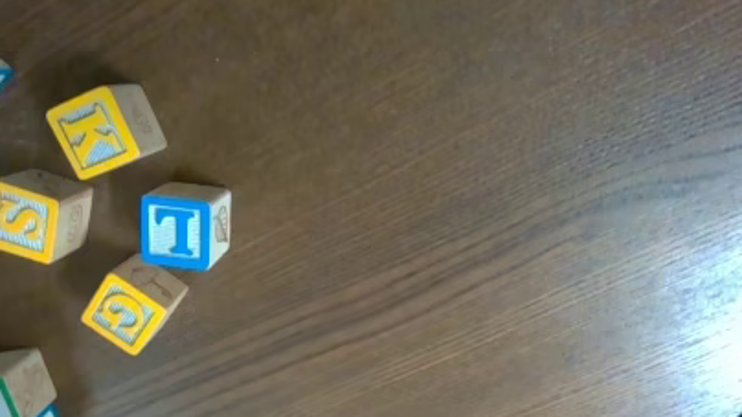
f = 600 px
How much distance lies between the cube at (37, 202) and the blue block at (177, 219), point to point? about 0.061 metres
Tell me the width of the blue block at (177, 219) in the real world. about 0.030 metres
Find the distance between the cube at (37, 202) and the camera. about 0.253 metres
